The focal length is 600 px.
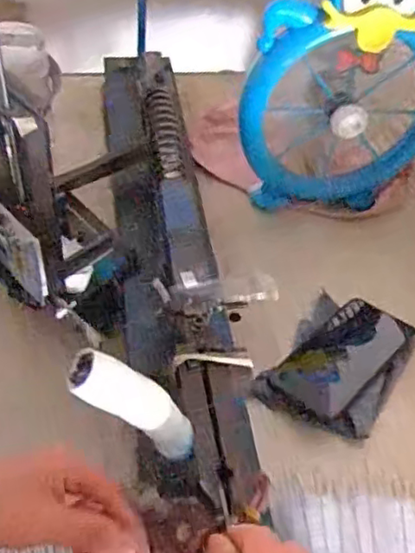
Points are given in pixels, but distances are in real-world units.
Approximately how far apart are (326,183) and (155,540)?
49.3cm

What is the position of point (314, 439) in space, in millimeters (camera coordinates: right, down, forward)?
(103, 159, 589)

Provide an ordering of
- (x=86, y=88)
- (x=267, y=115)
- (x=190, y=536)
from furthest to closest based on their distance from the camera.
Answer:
1. (x=86, y=88)
2. (x=267, y=115)
3. (x=190, y=536)

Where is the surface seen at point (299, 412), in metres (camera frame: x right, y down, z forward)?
(0.089, 0.133, 0.590)

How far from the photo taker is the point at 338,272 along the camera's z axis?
777mm

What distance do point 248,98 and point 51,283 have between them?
1.023 ft

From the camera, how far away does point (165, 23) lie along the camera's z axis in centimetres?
121.9

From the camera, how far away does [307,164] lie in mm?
764

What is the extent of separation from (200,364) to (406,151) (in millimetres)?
457

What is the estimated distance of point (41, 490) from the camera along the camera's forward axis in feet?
1.125

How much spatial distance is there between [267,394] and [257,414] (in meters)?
0.023

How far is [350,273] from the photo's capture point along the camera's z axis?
0.775 m

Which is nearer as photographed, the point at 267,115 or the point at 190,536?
the point at 190,536

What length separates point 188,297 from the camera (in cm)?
45.9

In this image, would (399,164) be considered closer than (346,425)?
No

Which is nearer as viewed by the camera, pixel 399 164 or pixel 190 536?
pixel 190 536

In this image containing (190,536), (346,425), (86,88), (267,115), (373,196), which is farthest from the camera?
(86,88)

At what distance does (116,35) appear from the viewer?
1265 mm

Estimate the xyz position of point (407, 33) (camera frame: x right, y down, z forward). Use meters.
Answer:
(0.204, -0.249, 0.632)

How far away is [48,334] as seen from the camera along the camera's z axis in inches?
25.13

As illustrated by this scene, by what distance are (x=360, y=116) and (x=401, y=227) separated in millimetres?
157

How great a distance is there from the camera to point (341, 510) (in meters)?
0.444

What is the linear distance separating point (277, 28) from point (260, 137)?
128mm
